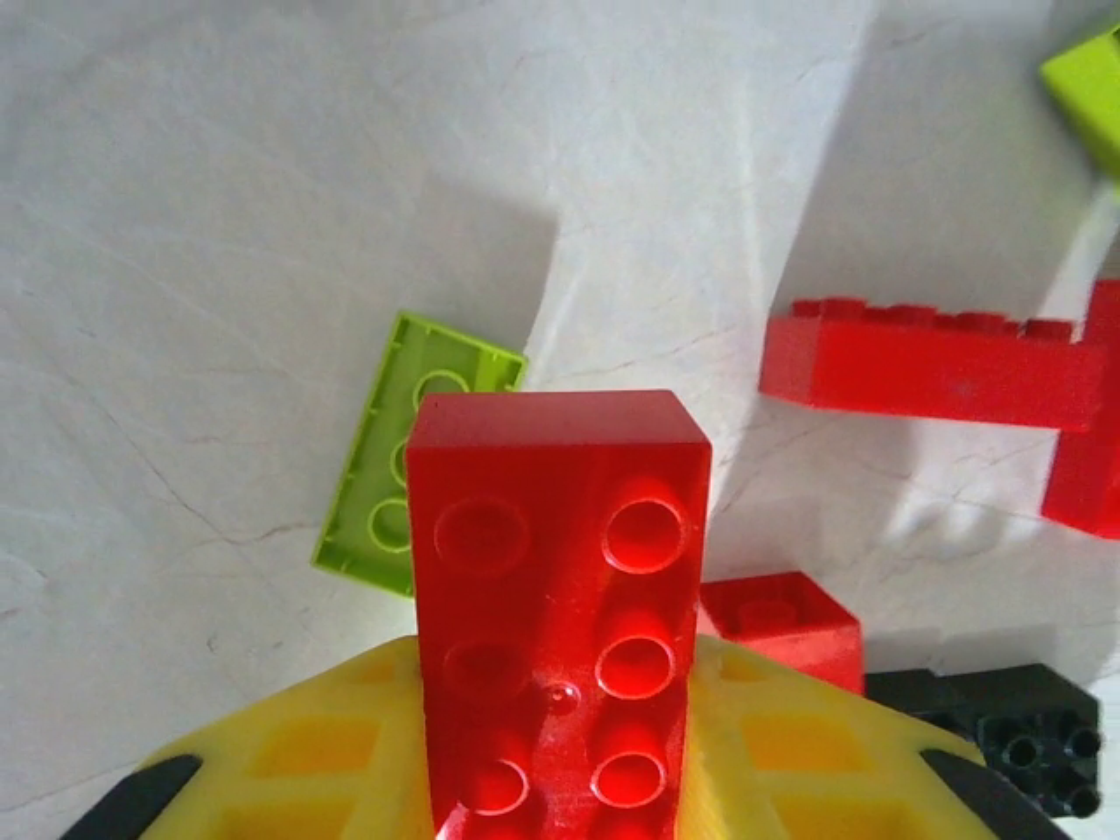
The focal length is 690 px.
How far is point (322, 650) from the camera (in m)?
0.18
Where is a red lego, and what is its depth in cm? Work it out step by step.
Position in the image: (557, 506)
Opposite edges: (417, 616), (695, 616)
Apparent span = 695 - 417 = 278 px
Physical span: about 3.0 cm
Distance from the camera = focal length * physical span / apparent span = 690 * 3.0 / 278 = 7.4 cm
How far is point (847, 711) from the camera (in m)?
0.07
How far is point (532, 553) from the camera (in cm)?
7.0
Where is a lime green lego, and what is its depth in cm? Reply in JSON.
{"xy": [429, 357], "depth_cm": 15.7}
